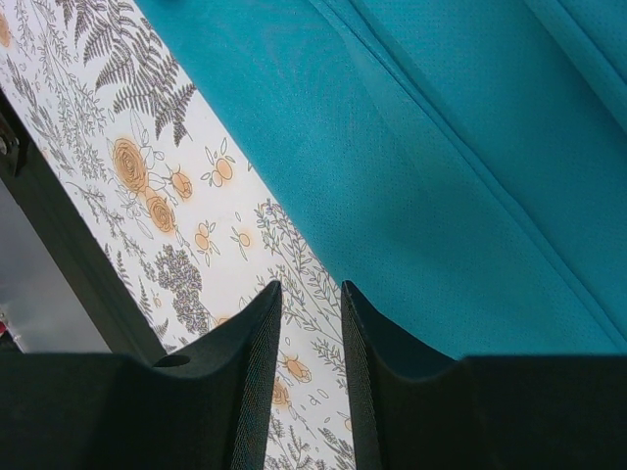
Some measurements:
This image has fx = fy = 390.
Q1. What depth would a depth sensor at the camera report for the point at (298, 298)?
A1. About 22.2 centimetres

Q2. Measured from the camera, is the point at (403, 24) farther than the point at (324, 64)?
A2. No

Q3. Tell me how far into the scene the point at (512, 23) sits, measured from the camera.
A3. About 11.6 centimetres

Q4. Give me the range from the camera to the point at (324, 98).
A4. About 16.3 centimetres

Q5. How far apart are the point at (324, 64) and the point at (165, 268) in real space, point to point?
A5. About 20.7 centimetres

